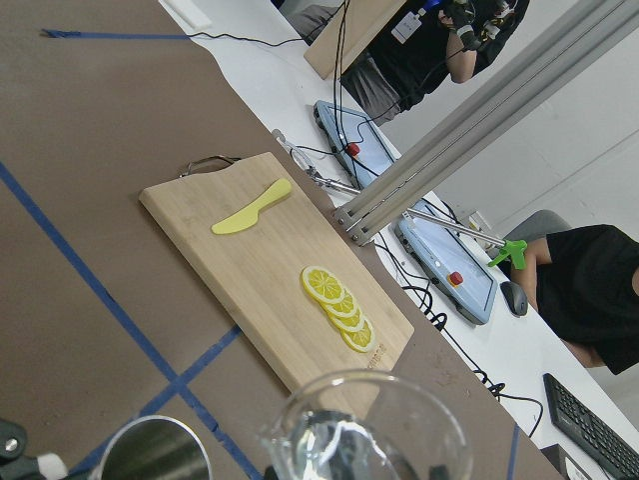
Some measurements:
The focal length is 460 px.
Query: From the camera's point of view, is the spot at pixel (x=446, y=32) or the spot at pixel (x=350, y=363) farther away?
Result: The spot at pixel (x=446, y=32).
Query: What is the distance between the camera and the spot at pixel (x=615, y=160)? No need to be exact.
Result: 217 cm.
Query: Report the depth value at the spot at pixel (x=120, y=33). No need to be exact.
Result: 62 cm.
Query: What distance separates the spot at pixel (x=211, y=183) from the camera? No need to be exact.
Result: 54 cm.
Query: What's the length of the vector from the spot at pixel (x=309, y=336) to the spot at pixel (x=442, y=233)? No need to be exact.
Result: 72 cm.
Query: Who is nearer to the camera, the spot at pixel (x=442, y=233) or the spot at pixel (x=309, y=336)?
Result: The spot at pixel (x=309, y=336).
